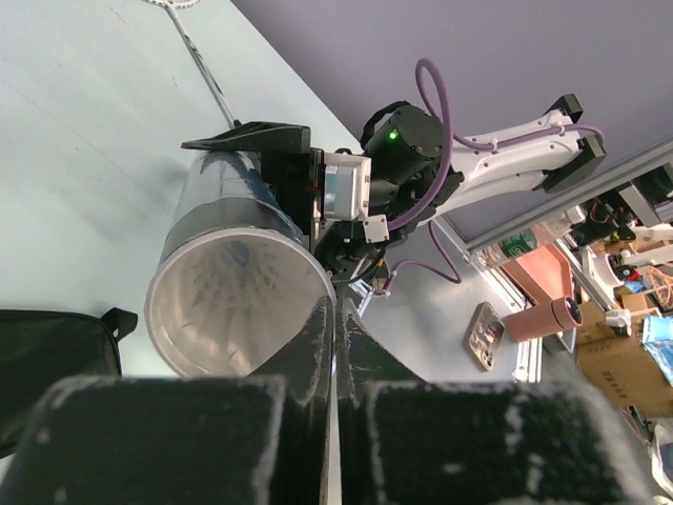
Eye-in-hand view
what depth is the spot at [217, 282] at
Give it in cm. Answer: 16.8 centimeters or so.
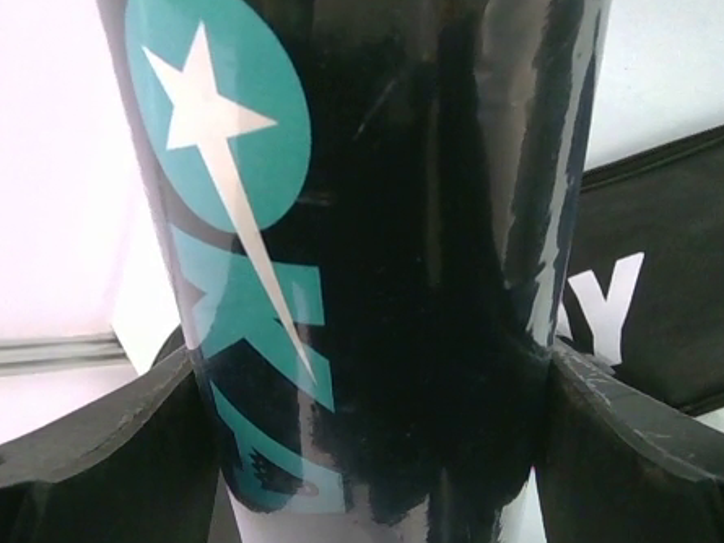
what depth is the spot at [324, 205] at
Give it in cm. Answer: 7.4 centimeters or so.
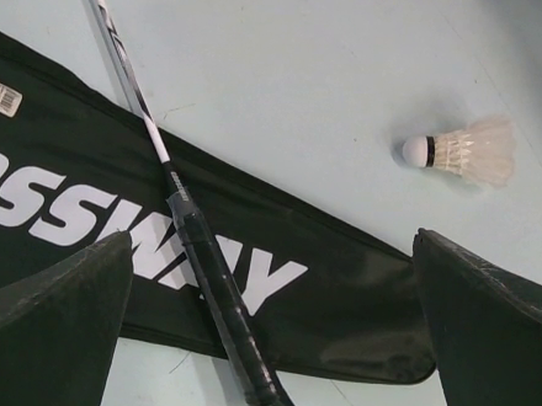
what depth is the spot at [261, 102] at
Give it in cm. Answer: 41.4 centimeters or so.
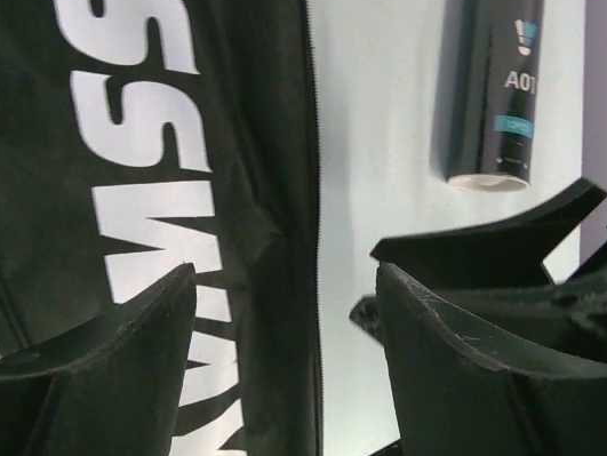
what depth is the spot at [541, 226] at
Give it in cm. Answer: 24.1 centimeters or so.
